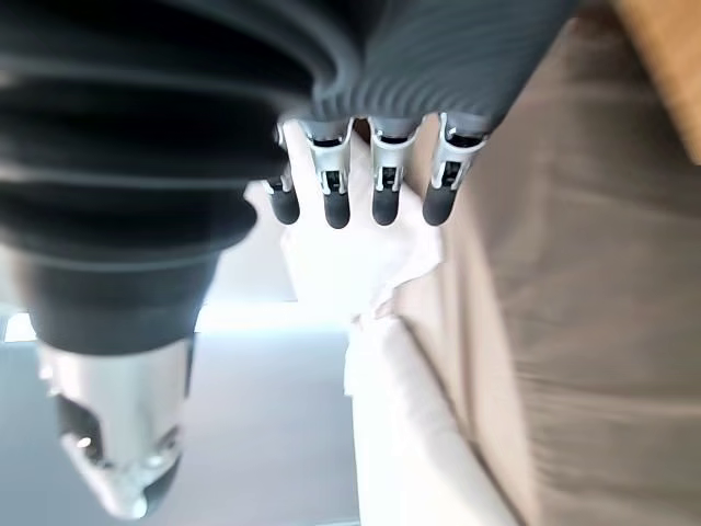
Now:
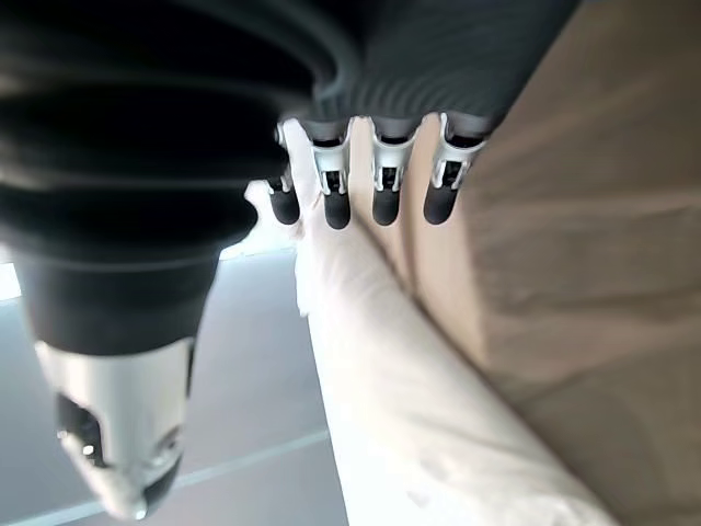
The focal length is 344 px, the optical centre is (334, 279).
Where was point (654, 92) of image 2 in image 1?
[684, 292]
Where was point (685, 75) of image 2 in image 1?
out of view
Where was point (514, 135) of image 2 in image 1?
[556, 316]
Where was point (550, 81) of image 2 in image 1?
[588, 276]
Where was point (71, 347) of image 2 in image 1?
on the gripper
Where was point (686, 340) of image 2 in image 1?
out of view
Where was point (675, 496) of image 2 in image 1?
out of view
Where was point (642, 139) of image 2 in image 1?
[673, 332]
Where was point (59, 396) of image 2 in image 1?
on the gripper
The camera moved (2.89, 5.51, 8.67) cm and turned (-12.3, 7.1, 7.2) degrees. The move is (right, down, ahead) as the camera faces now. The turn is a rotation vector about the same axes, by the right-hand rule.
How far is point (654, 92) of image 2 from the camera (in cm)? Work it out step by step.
In image 1: (684, 292)
Lens distortion: small
Corrected for the turn = (684, 292) rotated by (12.3, -7.1, -7.2) degrees = (609, 182)
Shift in y = 182 - 92 = 90 px
Pixels from centre = 182 - 279 = -97 px
Depth = (focal length * move down - pixels from centre * move ahead) / shift = (344 * 5.51 - (-97) * 8.67) / 90 = (1895.44 - (-840.99)) / 90 = 2736.43 / 90 = 30.4 cm
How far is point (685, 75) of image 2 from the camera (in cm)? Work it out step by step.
In image 1: out of view, so can't triangulate
Depth: about 30.0 cm
